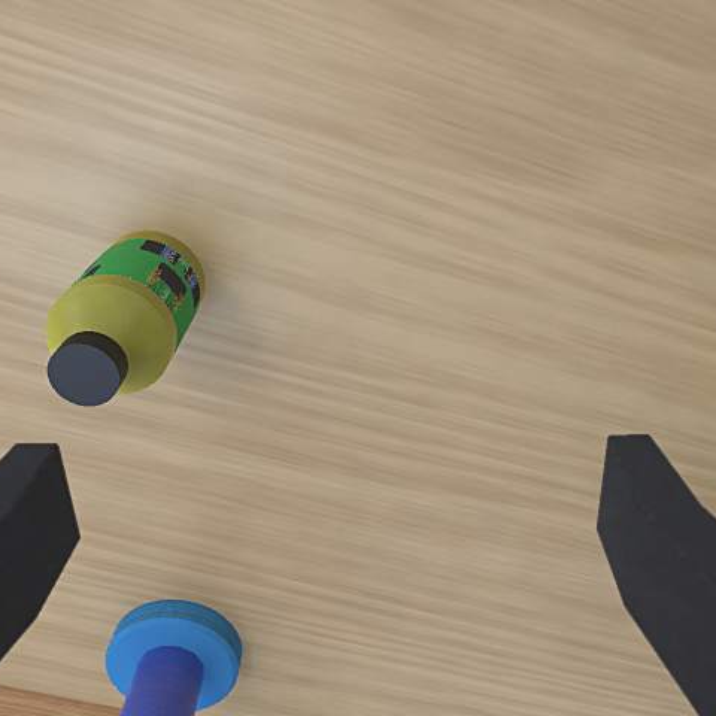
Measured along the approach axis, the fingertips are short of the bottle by 0.223 meters.
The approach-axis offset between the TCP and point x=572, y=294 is 0.317 meters.
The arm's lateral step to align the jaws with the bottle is 0.112 meters to the left.
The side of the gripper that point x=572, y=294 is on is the right.
